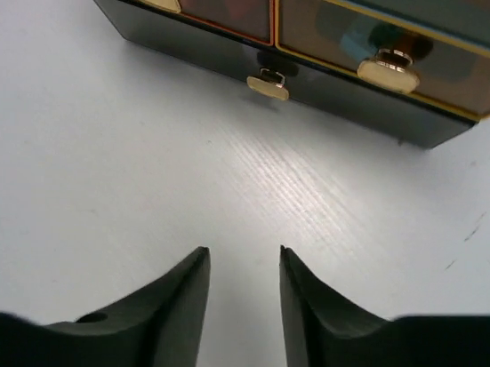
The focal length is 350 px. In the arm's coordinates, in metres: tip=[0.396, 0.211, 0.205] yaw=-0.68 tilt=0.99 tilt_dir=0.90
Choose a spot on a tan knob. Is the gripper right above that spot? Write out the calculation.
Tan knob: pixel (269, 83)
Going straight down, the gripper lands at: (256, 253)
Gap right in the picture: about 0.012 m
Gap up in the picture: about 0.143 m
Picture right, in the arm's axes = (cos(yaw), sin(yaw)) = (cos(-0.68), sin(-0.68)) = (0.778, -0.629)
Picture up, in the arm's axes = (-sin(yaw), cos(yaw)) = (0.629, 0.778)
Move = gap right * picture right + gap up * picture up = 0.012 * (0.778, -0.629) + 0.143 * (0.629, 0.778) = (0.099, 0.104) m
New position = tip + move = (0.396, 0.211) + (0.099, 0.104) = (0.495, 0.315) m
Distance to move = sqrt(0.099^2 + 0.104^2) = 0.144 m
Lined up (within 0.02 m)? 0.144 >= 0.02, so no
